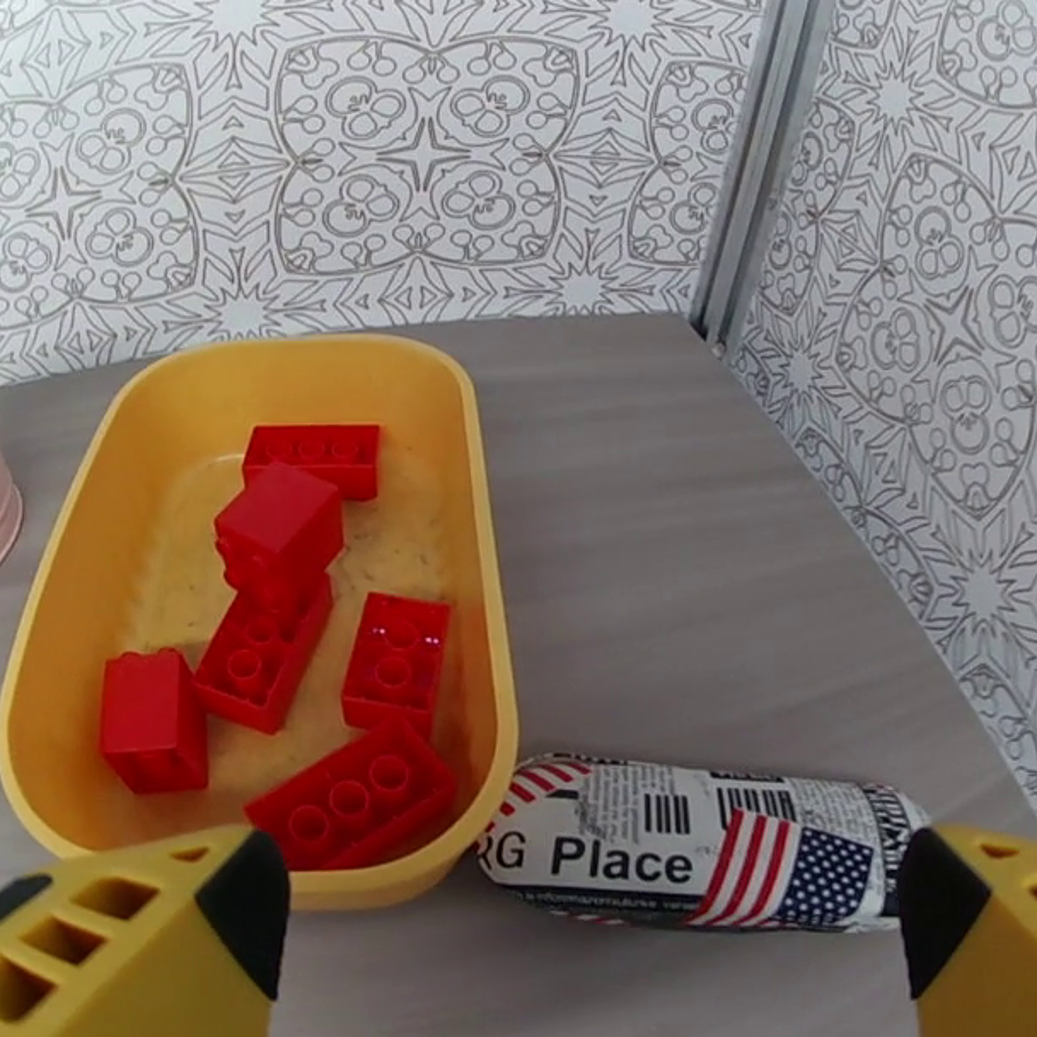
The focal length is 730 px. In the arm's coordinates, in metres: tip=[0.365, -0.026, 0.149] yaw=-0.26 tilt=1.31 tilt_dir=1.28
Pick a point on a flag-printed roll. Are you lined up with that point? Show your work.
Flag-printed roll: at (705, 845)
Spot straight below the gripper: (558, 1012)
Error right in the picture ~ 0.040 m
Error up in the picture ~ 0.048 m
Picture right, in the arm's axes = (cos(yaw), sin(yaw)) = (cos(-0.26), sin(-0.26)) = (0.966, -0.257)
Picture up, in the arm's axes = (-sin(yaw), cos(yaw)) = (0.257, 0.966)
Move = error right * picture right + error up * picture up = 0.040 * (0.966, -0.257) + 0.048 * (0.257, 0.966) = (0.051, 0.036) m
New position = tip + move = (0.365, -0.026) + (0.051, 0.036) = (0.416, 0.010) m
Distance to move = sqrt(0.051**2 + 0.036**2) = 0.062 m
Lined up (within 0.02 m)? 0.062 >= 0.02, so no
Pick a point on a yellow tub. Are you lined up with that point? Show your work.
Yellow tub: at (185, 384)
Spot straight below the gripper: (558, 1012)
Error right in the picture ~ -0.188 m
Error up in the picture ~ 0.217 m
Picture right, in the arm's axes = (cos(yaw), sin(yaw)) = (cos(-0.26), sin(-0.26)) = (0.966, -0.257)
Picture up, in the arm's axes = (-sin(yaw), cos(yaw)) = (0.257, 0.966)
Move = error right * picture right + error up * picture up = -0.188 * (0.966, -0.257) + 0.217 * (0.257, 0.966) = (-0.126, 0.258) m
New position = tip + move = (0.365, -0.026) + (-0.126, 0.258) = (0.239, 0.232) m
Distance to move = sqrt((-0.126)**2 + 0.258**2) = 0.287 m
Lined up (within 0.02 m)? 0.287 >= 0.02, so no
